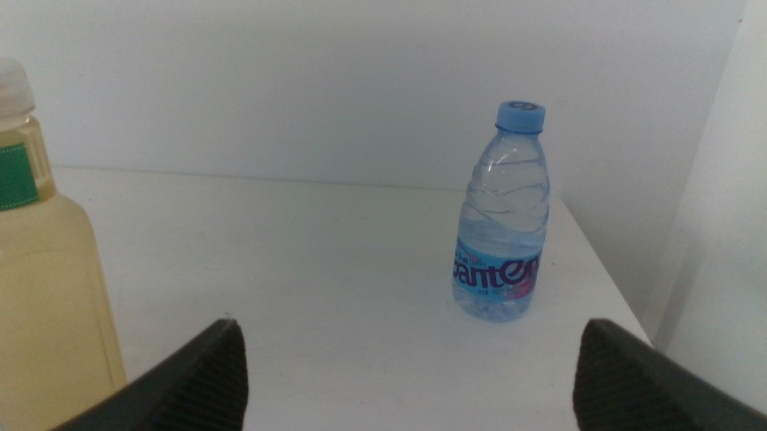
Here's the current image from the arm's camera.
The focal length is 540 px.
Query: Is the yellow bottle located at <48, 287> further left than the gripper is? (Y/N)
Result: Y
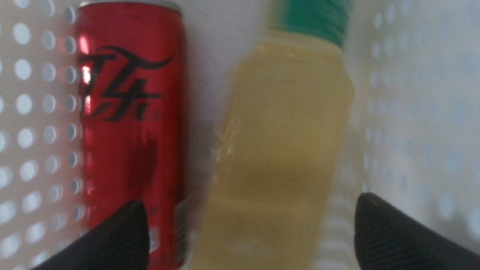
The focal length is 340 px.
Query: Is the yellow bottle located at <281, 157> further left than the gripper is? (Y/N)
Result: N
